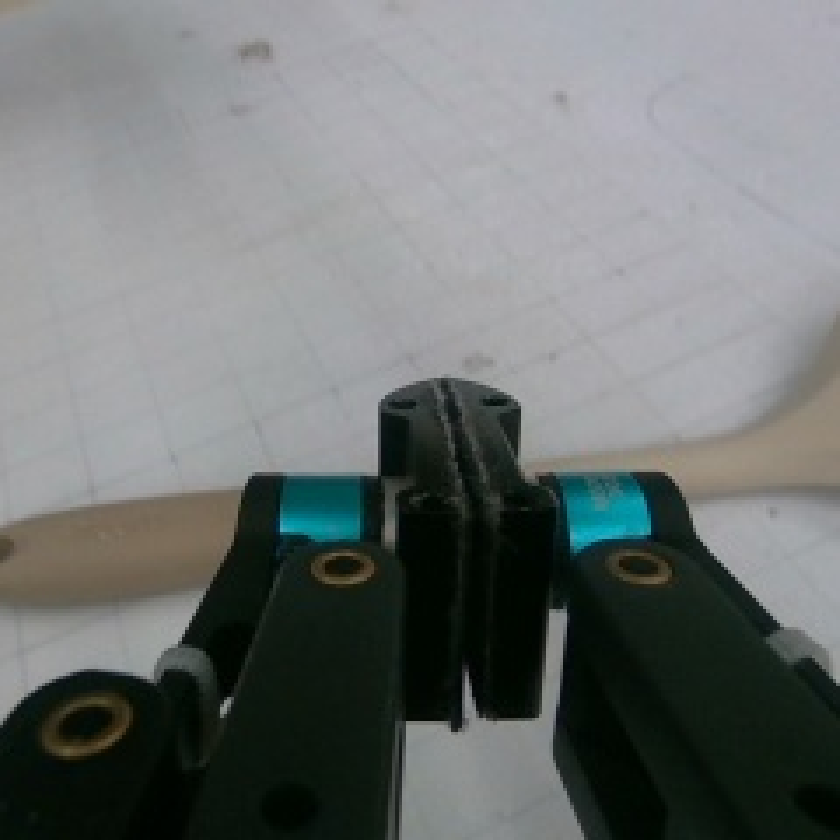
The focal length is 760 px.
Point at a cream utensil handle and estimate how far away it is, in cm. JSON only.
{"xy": [145, 547], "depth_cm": 17.4}
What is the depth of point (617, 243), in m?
0.239
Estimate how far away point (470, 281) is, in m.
0.238
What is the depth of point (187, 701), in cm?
6.1
